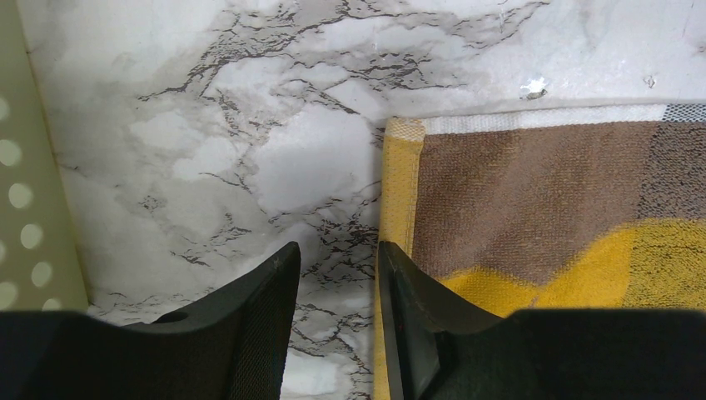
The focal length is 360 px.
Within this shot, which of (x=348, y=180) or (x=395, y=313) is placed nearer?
(x=395, y=313)

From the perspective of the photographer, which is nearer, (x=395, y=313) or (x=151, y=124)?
(x=395, y=313)

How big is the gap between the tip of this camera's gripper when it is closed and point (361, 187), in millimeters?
27

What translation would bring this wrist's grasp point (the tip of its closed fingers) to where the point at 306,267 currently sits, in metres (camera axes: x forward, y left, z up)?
(0.010, 0.014, -0.009)

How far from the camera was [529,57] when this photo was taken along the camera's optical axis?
139mm

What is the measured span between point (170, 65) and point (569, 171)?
0.544ft

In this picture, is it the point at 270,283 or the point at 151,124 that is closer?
the point at 270,283

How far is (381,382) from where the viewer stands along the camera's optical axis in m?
0.174

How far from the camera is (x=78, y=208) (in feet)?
0.485

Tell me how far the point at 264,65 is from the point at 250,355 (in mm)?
104

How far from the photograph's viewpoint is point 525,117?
145mm

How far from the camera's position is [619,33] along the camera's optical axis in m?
0.138

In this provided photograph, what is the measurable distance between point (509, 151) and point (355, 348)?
0.368 feet

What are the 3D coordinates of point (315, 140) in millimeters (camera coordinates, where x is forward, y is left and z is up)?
(145, 16, 26)

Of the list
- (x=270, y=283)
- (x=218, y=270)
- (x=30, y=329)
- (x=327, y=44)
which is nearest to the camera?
(x=30, y=329)

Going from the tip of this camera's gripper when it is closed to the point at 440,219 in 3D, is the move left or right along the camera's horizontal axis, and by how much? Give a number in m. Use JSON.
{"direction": "right", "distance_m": 0.043}

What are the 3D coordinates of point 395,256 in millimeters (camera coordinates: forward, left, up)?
(123, -14, -18)

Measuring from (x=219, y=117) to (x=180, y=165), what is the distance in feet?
0.084

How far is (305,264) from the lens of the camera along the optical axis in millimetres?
158

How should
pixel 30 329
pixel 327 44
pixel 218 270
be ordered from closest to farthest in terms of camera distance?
pixel 30 329 → pixel 327 44 → pixel 218 270

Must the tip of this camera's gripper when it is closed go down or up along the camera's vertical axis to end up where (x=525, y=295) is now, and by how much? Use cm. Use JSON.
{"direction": "down", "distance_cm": 2.2}

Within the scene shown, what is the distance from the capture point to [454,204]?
153 mm

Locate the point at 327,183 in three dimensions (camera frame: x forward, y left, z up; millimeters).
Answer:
(149, 12, 9)

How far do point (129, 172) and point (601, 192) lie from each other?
7.81 inches

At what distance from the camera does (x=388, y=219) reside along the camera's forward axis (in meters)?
0.151

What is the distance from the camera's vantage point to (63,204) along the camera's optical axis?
14.4cm

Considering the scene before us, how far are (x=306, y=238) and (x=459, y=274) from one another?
0.069 metres
